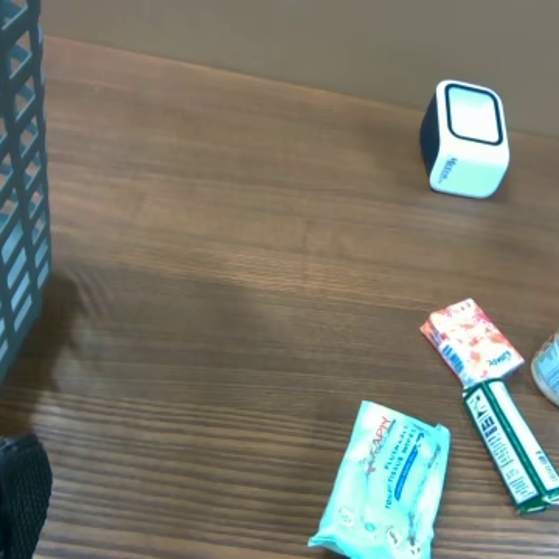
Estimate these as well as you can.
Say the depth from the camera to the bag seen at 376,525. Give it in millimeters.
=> 307 mm.
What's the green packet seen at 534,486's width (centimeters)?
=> 3.3 cm.
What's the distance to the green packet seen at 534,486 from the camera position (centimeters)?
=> 35.3 cm.
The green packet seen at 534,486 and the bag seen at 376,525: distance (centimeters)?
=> 12.6 cm.
